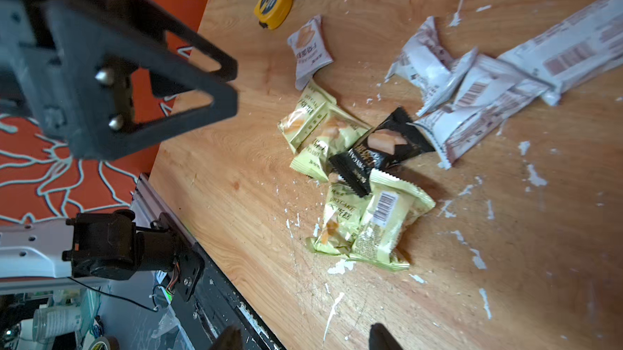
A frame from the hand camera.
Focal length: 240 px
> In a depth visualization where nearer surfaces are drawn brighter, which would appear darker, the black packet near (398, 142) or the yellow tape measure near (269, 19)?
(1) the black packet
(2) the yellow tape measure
2
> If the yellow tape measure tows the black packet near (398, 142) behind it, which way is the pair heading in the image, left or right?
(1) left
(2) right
1
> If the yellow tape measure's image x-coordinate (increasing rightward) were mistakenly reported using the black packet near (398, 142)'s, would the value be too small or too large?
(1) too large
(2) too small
1
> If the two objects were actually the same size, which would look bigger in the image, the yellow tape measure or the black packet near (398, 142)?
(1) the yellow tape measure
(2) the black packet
2
